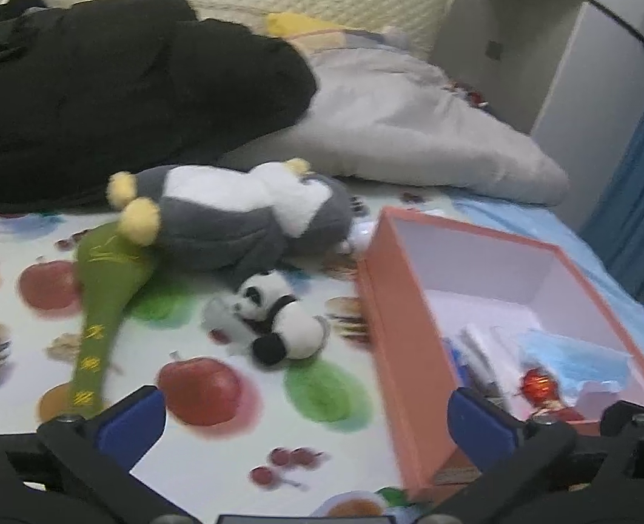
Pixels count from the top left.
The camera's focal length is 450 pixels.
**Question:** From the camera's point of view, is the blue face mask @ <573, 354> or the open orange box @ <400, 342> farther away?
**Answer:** blue face mask

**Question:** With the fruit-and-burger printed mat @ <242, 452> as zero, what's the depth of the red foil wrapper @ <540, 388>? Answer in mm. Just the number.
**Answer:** 135

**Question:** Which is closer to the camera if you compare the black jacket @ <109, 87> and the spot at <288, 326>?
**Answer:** spot at <288, 326>

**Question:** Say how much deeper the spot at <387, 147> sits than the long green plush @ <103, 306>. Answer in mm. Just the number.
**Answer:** 403

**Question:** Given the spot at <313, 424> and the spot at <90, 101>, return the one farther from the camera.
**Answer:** spot at <90, 101>

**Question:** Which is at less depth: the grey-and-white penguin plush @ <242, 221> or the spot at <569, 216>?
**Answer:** grey-and-white penguin plush @ <242, 221>

